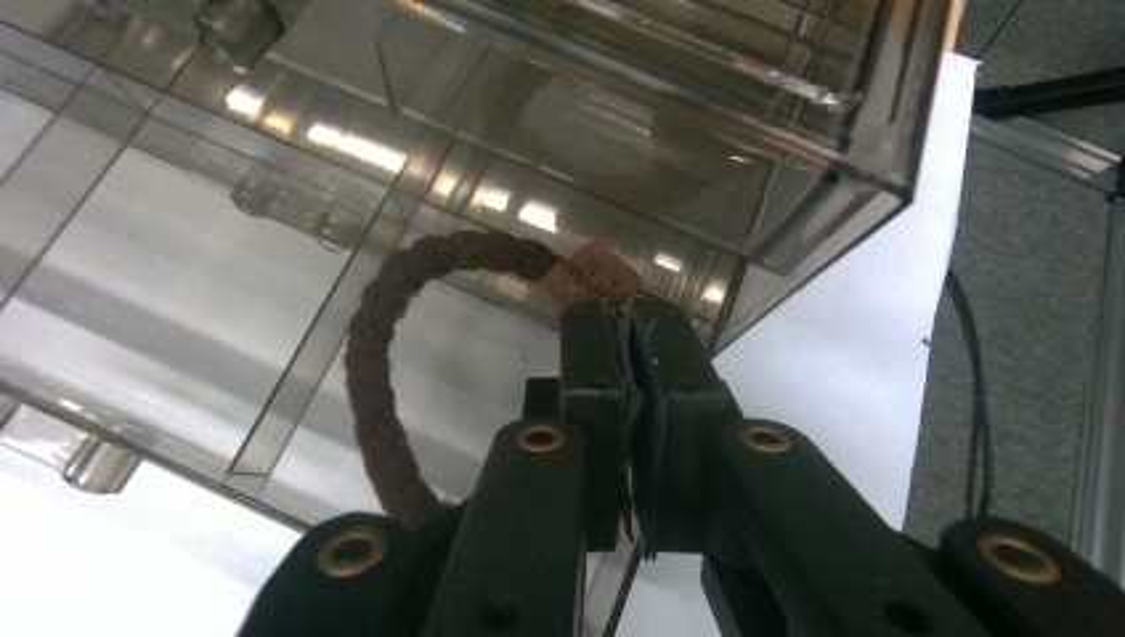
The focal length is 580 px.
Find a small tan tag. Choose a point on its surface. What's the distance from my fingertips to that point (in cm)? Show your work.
Where the fingertips would meet: pixel (607, 351), depth ≈ 11.2 cm
Small tan tag: pixel (593, 277), depth ≈ 9.7 cm
Ahead = object depth - fingertip depth = 9.7 - 11.2 = -1.5 cm
Right of the fingertips ≈ -0.4 cm
Down from the fingertips ≈ -1.3 cm
Total distance = √(ahead² + right² + down²) = √((-1.5)² + (-0.4)² + (-1.3)²) = 2.0 cm
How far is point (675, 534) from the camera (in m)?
0.079
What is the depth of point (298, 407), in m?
0.158
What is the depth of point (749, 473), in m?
0.065
